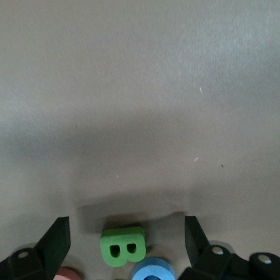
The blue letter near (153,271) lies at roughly 6.2 in from the camera.
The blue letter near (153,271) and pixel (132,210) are 1.8 in apart.
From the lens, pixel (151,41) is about 5.4 in away.
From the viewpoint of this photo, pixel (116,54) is 5.5 in away.
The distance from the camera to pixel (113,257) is 6.2 in.
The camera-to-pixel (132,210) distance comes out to 6.2 in.
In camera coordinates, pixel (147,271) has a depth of 6.2 in.
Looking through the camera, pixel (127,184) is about 6.1 in away.
